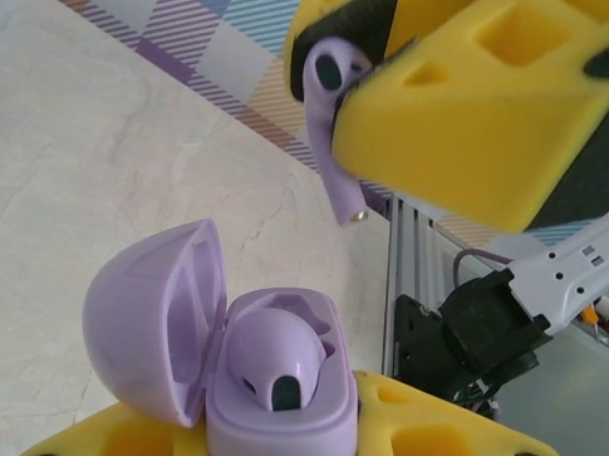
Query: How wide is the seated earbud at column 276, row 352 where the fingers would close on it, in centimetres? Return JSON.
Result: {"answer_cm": 1.4}
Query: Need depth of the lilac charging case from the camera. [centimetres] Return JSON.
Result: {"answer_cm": 5.8}
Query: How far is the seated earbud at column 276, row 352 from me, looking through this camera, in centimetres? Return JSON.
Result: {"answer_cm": 6.1}
